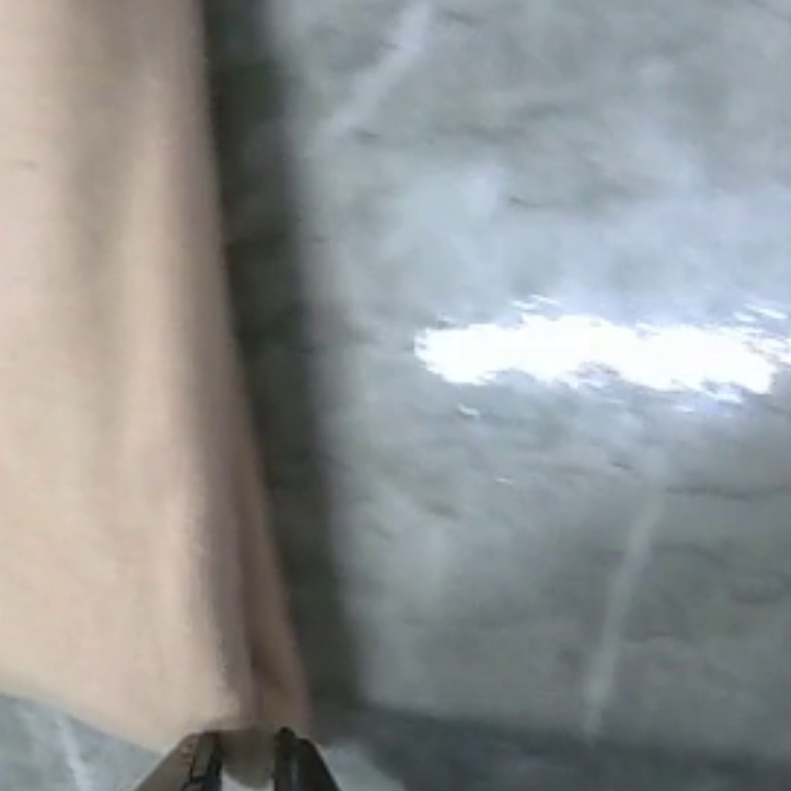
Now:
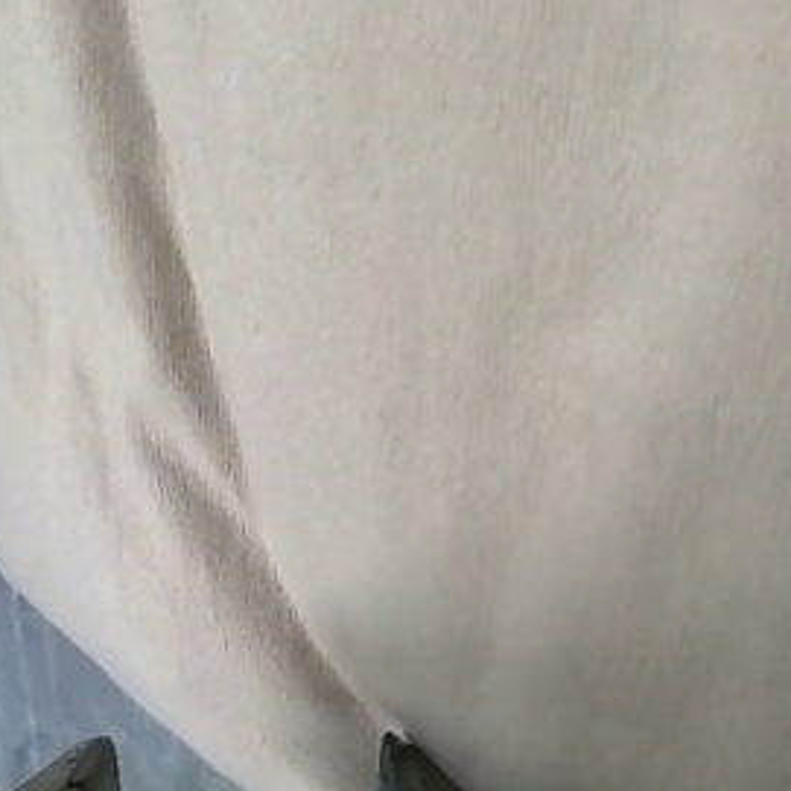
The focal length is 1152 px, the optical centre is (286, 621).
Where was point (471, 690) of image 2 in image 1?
moved
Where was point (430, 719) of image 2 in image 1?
moved
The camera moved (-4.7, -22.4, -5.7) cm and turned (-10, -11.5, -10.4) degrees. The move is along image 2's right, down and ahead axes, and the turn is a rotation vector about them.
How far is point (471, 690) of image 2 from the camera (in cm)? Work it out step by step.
In image 1: it moved, so can't triangulate
Depth ≈ 12.5 cm
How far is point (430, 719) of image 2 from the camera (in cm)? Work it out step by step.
In image 1: it moved, so can't triangulate
Depth ≈ 13.4 cm
